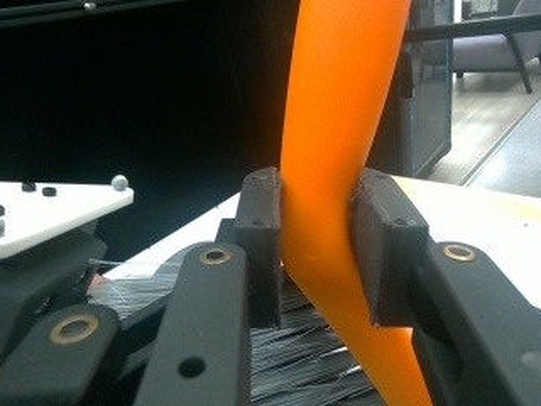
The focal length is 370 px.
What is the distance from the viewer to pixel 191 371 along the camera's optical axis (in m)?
0.050

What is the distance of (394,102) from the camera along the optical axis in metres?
1.464

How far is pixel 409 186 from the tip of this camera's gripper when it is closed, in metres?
0.474

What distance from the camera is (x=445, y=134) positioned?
1.986 meters

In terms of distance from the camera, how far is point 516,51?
112.69 inches

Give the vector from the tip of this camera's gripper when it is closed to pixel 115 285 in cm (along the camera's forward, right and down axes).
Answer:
(31.4, -19.0, 8.7)

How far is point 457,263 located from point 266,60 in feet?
4.920

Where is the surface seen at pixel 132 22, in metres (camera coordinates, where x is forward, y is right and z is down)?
(1.090, -0.402, -0.527)

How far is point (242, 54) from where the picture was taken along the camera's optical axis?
1393mm

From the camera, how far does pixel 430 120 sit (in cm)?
176.3

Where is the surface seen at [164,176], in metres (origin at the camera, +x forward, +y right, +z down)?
(1.260, -0.355, -0.089)

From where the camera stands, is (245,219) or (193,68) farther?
(193,68)

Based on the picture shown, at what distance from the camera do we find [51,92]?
974 millimetres

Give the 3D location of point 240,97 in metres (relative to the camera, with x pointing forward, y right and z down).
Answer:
(1.441, -0.114, -0.413)

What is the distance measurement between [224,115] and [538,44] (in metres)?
3.115

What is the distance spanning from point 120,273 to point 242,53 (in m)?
1.141

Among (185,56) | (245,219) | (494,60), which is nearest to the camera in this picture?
(245,219)

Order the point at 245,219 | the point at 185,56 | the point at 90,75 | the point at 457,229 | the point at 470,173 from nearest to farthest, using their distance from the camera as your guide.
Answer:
the point at 245,219
the point at 457,229
the point at 90,75
the point at 185,56
the point at 470,173

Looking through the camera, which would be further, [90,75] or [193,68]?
[193,68]

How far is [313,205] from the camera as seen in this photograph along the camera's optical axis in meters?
0.096

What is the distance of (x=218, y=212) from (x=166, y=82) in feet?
2.641

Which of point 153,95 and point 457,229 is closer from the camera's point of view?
point 457,229

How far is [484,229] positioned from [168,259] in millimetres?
359

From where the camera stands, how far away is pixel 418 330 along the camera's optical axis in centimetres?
7.5

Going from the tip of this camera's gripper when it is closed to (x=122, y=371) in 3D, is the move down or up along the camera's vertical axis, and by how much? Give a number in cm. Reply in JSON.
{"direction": "down", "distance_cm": 2.1}

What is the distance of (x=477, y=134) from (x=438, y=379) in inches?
106.50

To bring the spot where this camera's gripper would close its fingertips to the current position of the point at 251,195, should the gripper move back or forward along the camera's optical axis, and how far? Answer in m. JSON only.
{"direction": "back", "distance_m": 0.021}
